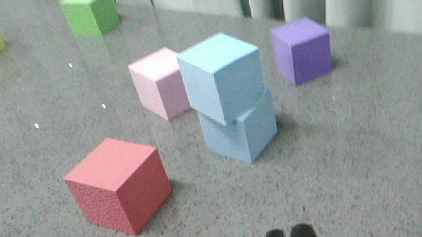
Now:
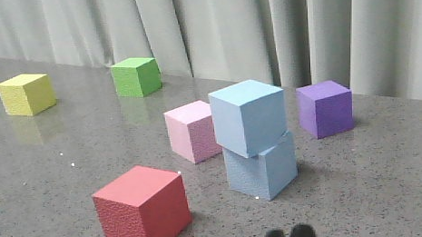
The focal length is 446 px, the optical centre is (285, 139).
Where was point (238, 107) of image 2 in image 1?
[211, 75]
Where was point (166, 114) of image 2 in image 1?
[131, 68]
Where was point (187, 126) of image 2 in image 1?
[155, 83]
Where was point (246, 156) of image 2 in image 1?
[224, 123]
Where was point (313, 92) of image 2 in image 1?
[288, 34]
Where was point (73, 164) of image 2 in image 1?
[36, 126]
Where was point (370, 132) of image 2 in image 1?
[350, 75]
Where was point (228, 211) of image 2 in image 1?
[209, 177]
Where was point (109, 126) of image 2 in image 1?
[69, 75]
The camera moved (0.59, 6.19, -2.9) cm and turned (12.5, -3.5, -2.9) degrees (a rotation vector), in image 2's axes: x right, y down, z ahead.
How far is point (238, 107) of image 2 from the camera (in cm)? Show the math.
Match in image 1: (211, 75)
Lens distortion: small
Without the rotation = (211, 75) rotated by (-12.5, 3.5, 2.9) degrees = (240, 170)
Parallax in y = 170 - 107 = 63 px
Pixels from centre = 170 - 139 = 31 px
Depth = (focal length · move down - pixels from centre · move ahead) / parallax = (446 · 6.19 - 31 · (-2.9)) / 63 = (2760.74 - (-89.9)) / 63 = 2850.64 / 63 = 45.2 cm
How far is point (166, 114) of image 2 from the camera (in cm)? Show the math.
Match in image 1: (131, 68)
Lens distortion: small
Without the rotation = (131, 68) rotated by (-12.5, 3.5, 2.9) degrees = (164, 160)
Parallax in y = 160 - 114 = 46 px
Pixels from centre = 160 - 139 = 21 px
Depth = (focal length · move down - pixels from centre · move ahead) / parallax = (446 · 6.19 - 21 · (-2.9)) / 46 = (2760.74 - (-60.9)) / 46 = 2821.64 / 46 = 61.3 cm
